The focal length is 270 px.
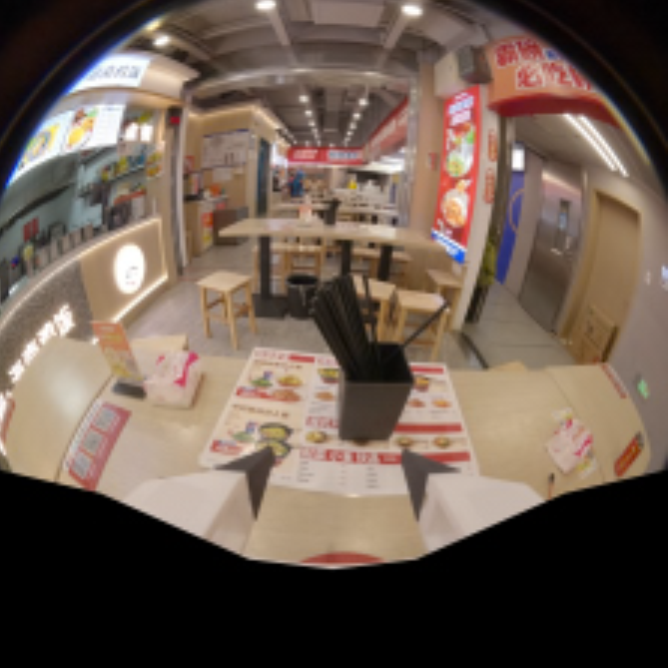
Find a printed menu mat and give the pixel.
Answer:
(331,417)

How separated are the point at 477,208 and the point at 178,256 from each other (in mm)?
3325

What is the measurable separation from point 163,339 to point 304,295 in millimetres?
1148

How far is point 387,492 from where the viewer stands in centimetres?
30.1

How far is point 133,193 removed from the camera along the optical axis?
177.5cm

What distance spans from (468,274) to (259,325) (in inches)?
69.58

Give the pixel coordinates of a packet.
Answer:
[570, 441]

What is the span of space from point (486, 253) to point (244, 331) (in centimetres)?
224.1

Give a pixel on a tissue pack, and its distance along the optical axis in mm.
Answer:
[175, 378], 379 mm

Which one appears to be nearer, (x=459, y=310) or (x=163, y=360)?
(x=163, y=360)

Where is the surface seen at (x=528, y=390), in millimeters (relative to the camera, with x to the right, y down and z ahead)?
(454, 133, 474)

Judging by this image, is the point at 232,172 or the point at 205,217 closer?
the point at 205,217

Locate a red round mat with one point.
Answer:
(342,561)

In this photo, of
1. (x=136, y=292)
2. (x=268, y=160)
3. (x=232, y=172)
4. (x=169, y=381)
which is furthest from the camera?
(x=268, y=160)

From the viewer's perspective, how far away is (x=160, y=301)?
233.4cm

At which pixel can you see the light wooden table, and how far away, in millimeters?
(507, 417), 409 millimeters

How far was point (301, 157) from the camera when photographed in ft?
20.509

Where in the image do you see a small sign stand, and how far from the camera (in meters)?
(121, 357), 0.368 meters

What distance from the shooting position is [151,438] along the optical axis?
1.070ft

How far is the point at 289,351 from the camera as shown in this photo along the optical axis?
540 mm

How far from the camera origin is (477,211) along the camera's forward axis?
5.415ft

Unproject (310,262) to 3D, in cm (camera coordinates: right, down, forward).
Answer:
(-32.5, -97.9, 346.4)

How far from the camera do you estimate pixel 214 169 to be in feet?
13.068
